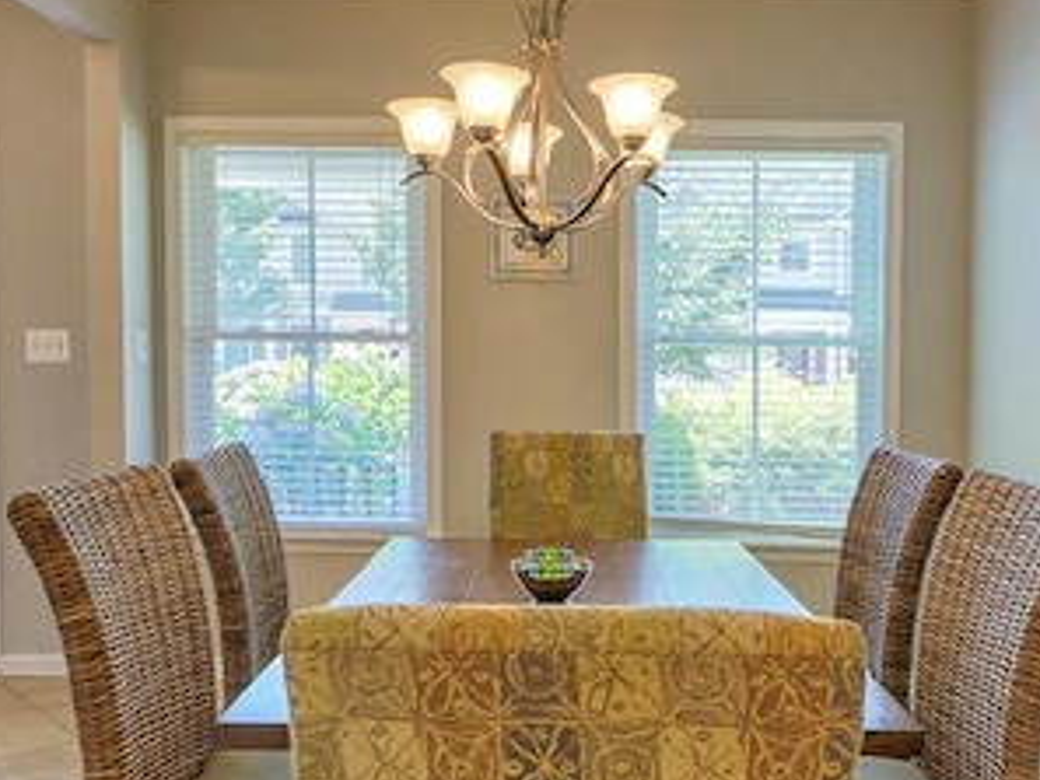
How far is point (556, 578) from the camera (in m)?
2.152
